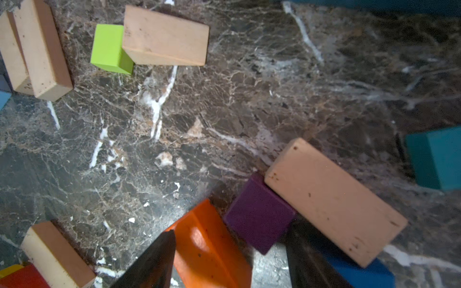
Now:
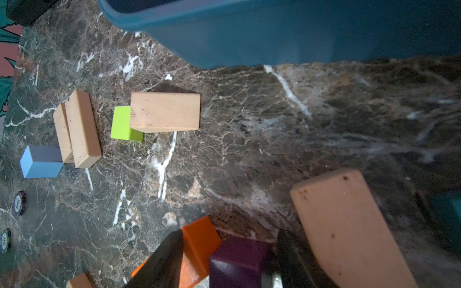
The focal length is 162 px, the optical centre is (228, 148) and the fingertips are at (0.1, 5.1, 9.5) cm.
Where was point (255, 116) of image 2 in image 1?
[268, 57]
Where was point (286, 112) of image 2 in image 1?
[300, 56]
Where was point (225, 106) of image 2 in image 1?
[237, 43]
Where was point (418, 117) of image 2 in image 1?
[410, 71]
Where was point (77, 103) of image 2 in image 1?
[35, 14]
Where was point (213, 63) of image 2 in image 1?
out of view
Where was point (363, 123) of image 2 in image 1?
[367, 73]
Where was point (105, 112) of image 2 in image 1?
[77, 34]
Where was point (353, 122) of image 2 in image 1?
[359, 71]
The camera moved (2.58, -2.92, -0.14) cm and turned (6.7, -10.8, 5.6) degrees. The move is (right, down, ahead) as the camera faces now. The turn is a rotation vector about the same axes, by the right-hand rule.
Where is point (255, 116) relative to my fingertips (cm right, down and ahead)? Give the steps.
Same point in image 1: (268, 57)
Lens distortion: small
Without the rotation = (268, 57) rotated by (-6.7, 10.8, -5.6) degrees = (290, 71)
Disparity in y = 71 - 116 = -45 px
Pixels from centre = 71 - 148 = -77 px
Depth = (focal length * move down - pixels from centre * move ahead) / disparity = (162 * (-2.92) - (-77) * (-0.14)) / (-45) = (-473.04 - 10.78) / (-45) = -483.82 / (-45) = 10.8 cm
Right of the camera = (x - centre x) * depth / focal length = (255 - 228) * 10.8 / 162 = 1.8 cm
Down from the camera = (y - centre y) * depth / focal length = (116 - 148) * 10.8 / 162 = -2.1 cm
Offset = (right, down, depth) - fingertips = (1.8, -2.1, 10.8) - (0.1, 5.1, 9.5) = (1.7, -7.2, 1.3) cm
Would the fingertips close on that exact spot? no
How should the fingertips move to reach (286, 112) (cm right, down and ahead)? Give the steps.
Same point in image 1: (300, 56)
Lens distortion: small
Without the rotation = (300, 56) rotated by (-6.7, 10.8, -5.6) degrees = (325, 64)
Disparity in y = 64 - 112 = -48 px
Pixels from centre = 64 - 148 = -84 px
Depth = (focal length * move down - pixels from centre * move ahead) / disparity = (162 * (-2.92) - (-84) * (-0.14)) / (-48) = (-473.04 - 11.76) / (-48) = -484.8 / (-48) = 10.1 cm
Right of the camera = (x - centre x) * depth / focal length = (286 - 228) * 10.1 / 162 = 3.6 cm
Down from the camera = (y - centre y) * depth / focal length = (112 - 148) * 10.1 / 162 = -2.2 cm
Offset = (right, down, depth) - fingertips = (3.6, -2.2, 10.1) - (0.1, 5.1, 9.5) = (3.5, -7.3, 0.6) cm
Would the fingertips close on that exact spot? no
